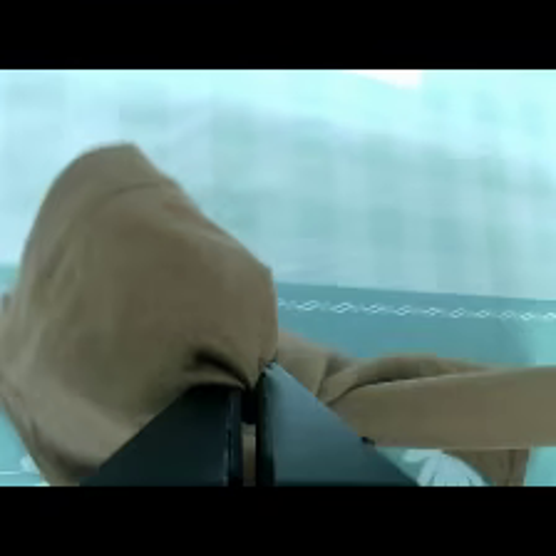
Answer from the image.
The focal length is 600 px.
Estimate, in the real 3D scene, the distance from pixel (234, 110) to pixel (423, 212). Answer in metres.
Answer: 0.214 metres or so.
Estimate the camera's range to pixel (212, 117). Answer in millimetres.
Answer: Pixel (212, 117) sits about 512 millimetres away.
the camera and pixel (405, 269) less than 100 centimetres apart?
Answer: yes
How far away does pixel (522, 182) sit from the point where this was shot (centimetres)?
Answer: 67.5 centimetres from the camera.
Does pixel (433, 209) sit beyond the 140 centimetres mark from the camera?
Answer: no
